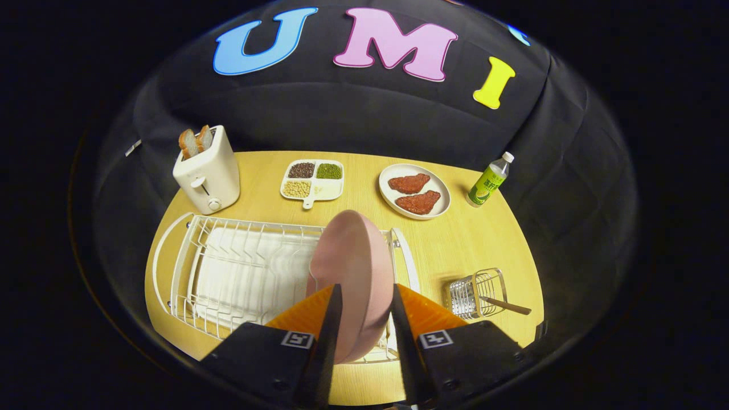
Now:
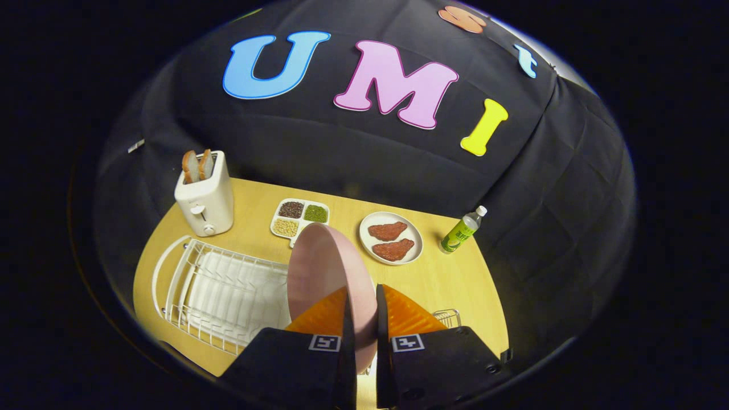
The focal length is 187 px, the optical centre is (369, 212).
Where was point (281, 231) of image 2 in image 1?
[292, 193]
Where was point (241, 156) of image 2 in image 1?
[242, 128]
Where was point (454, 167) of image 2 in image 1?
[470, 119]
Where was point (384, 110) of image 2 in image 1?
[388, 65]
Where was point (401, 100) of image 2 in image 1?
[404, 55]
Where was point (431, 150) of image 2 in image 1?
[445, 102]
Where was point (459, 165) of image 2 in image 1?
[475, 118]
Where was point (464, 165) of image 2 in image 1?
[480, 118]
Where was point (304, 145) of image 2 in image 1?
[308, 106]
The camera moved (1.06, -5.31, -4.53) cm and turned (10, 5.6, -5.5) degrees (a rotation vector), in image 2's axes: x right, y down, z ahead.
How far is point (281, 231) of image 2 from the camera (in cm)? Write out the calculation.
Same point in image 1: (292, 193)
Lens distortion: too large to triangulate
Depth ≈ 43.1 cm
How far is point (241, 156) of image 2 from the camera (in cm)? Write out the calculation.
Same point in image 1: (242, 128)
Lens distortion: too large to triangulate
Depth ≈ 50.2 cm
